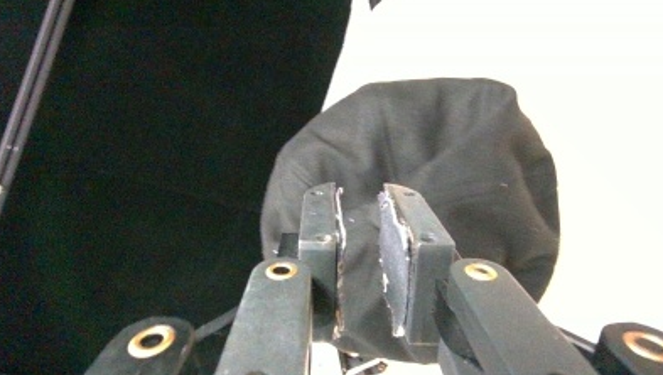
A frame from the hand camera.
<question>Is the surface at [154, 217] in excess of 230 cm from the lens? Answer in JSON.</question>
<answer>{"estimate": false}</answer>
<question>The surface at [208, 242] or the surface at [606, 203], which one's closer? Answer in JSON.</question>
<answer>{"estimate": "surface at [606, 203]"}</answer>
<question>camera to the surface at [577, 124] longer than camera to the surface at [235, 274]? Answer in JSON.</question>
<answer>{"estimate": false}</answer>
<question>Compute the norm of the vector from the surface at [380, 63] to the surface at [606, 203]. [cm] Answer in JSON.</question>
<answer>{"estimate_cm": 39.0}</answer>
<question>At what distance from the camera does the surface at [380, 63] appear, in cm? Answer in JSON.</question>
<answer>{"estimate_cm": 61.3}</answer>
<question>Can you tell how far the surface at [167, 9] is from the camera, in cm? Answer in JSON.</question>
<answer>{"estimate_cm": 97.1}</answer>
